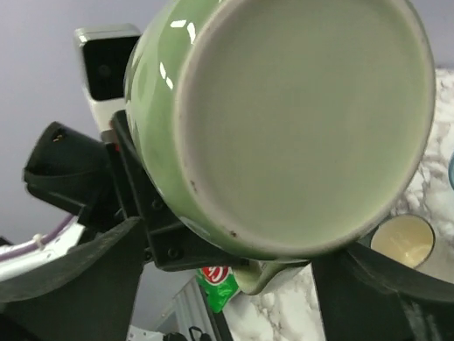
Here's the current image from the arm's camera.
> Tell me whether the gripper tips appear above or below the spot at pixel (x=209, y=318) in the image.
Above
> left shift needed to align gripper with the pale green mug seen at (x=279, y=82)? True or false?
False
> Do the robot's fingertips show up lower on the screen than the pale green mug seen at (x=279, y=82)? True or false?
True
